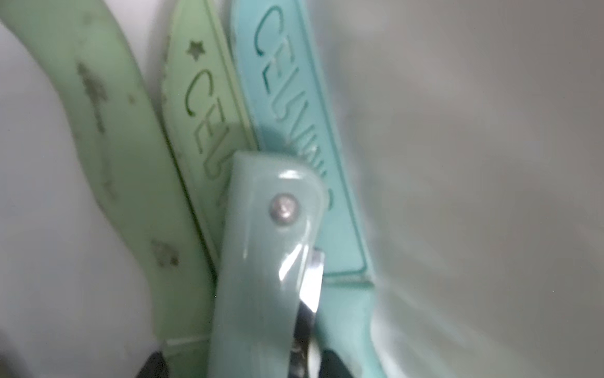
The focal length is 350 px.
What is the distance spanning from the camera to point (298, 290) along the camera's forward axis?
0.256ft

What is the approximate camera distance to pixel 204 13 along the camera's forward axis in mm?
69

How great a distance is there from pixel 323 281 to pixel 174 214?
0.038 metres

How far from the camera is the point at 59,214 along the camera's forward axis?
7.3 centimetres

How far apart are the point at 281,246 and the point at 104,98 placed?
0.046 metres

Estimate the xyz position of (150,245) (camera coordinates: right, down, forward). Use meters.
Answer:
(-0.035, 0.012, 0.075)

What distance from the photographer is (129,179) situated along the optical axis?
0.229 feet

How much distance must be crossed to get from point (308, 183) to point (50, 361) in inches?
3.05

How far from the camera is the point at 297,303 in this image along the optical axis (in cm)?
7.8

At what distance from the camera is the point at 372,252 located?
3.63 inches

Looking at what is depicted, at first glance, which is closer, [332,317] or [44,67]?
[44,67]

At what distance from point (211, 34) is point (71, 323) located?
0.243ft

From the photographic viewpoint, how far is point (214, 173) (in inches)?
2.95

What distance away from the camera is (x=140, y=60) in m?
0.072

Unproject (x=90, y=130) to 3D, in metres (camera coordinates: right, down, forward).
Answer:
(-0.043, -0.011, 0.065)

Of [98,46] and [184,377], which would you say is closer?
[98,46]

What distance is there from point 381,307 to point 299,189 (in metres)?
0.044

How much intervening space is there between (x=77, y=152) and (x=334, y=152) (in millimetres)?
55

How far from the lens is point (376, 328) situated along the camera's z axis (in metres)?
0.101

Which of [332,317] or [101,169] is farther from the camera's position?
[332,317]

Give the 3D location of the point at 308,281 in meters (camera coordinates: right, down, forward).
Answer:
(0.001, 0.020, 0.082)
